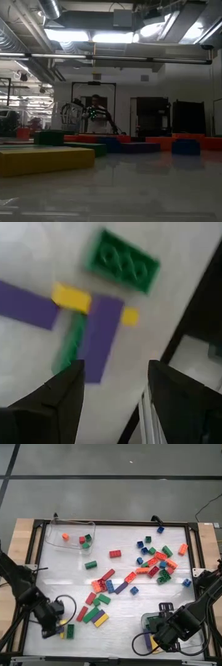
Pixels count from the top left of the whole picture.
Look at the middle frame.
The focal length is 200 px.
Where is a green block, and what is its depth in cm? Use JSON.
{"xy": [123, 262], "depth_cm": 16.9}
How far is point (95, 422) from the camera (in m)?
0.252
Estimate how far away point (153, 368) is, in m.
0.093
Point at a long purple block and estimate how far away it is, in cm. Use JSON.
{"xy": [4, 299], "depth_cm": 14.5}
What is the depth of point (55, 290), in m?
0.166
